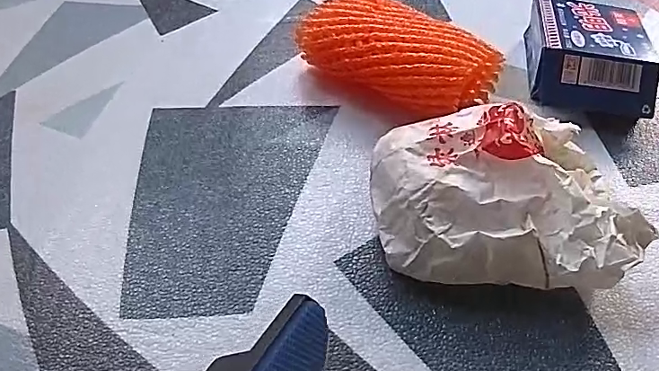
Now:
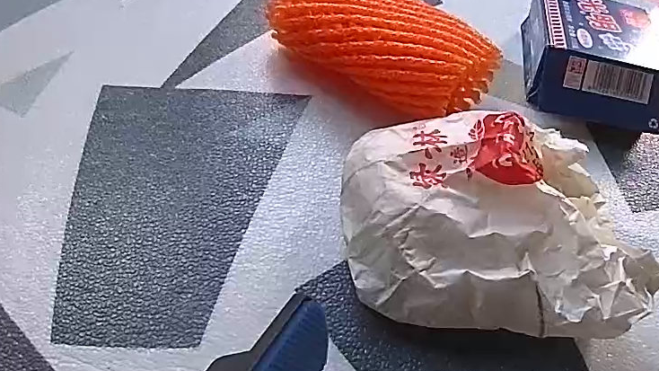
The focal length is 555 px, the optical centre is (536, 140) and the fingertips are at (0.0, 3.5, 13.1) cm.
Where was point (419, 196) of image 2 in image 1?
[435, 173]
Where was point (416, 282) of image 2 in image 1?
[436, 244]
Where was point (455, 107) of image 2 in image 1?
[465, 104]
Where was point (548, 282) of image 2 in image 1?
[549, 239]
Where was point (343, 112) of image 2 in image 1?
[368, 117]
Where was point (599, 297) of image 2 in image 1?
[593, 249]
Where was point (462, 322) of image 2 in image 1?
[477, 277]
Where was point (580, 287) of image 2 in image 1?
[576, 241]
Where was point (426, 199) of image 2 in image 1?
[441, 176]
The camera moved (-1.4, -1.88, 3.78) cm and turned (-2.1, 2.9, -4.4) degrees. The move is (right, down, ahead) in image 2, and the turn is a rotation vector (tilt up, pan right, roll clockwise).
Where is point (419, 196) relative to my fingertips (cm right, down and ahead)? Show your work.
Same point in image 1: (435, 173)
Lens distortion: small
Corrected for the turn = (435, 173) rotated by (2.1, -2.9, 4.4) degrees = (404, 144)
Disparity in y = 144 - 196 = -52 px
Pixels from centre = 144 - 140 = 4 px
Depth = (focal length * move down - pixels from centre * move ahead) / disparity = (555 * (-1.88) - 4 * 3.78) / (-52) = (-1043.4 - 15.12) / (-52) = -1058.52 / (-52) = 20.4 cm
Right of the camera = (x - centre x) * depth / focal length = (419 - 536) * 20.4 / 555 = -4.3 cm
Down from the camera = (y - centre y) * depth / focal length = (196 - 140) * 20.4 / 555 = 2.1 cm
Offset = (right, down, depth) - fingertips = (-4.3, 2.1, 20.4) - (0.0, 3.5, 13.1) = (-4.3, -1.4, 7.3) cm
Between the fingers? no
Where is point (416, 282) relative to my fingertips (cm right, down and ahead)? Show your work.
Same point in image 1: (436, 244)
Lens distortion: small
Corrected for the turn = (436, 244) rotated by (2.1, -2.9, 4.4) degrees = (400, 215)
Disparity in y = 215 - 282 = -67 px
Pixels from centre = 215 - 140 = 75 px
Depth = (focal length * move down - pixels from centre * move ahead) / disparity = (555 * (-1.88) - 75 * 3.78) / (-67) = (-1043.4 - 283.5) / (-67) = -1326.9 / (-67) = 19.8 cm
Right of the camera: about -4.5 cm
Down from the camera: about 5.2 cm
Offset = (right, down, depth) - fingertips = (-4.5, 5.2, 19.8) - (0.0, 3.5, 13.1) = (-4.5, 1.7, 6.7) cm
Between the fingers? no
